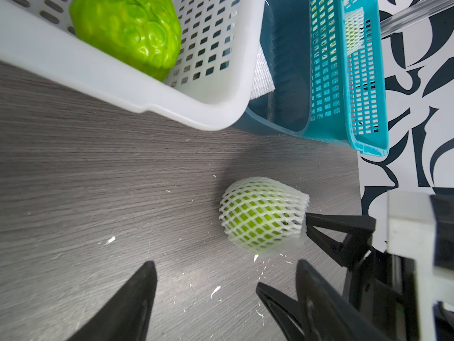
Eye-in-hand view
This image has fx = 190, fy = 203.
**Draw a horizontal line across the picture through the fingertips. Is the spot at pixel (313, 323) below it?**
yes

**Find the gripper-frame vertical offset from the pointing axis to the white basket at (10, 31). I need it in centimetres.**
9.5 centimetres up

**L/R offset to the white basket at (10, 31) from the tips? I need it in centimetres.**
6.4 centimetres to the left

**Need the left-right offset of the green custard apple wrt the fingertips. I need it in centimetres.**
5.4 centimetres to the left

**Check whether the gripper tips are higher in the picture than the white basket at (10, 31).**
no

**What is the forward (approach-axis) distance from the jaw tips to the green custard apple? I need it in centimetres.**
approx. 7.6 centimetres

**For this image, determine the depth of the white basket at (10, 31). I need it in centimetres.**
approx. 5.7 centimetres

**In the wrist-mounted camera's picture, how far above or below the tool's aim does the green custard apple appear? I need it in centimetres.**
10.4 centimetres up

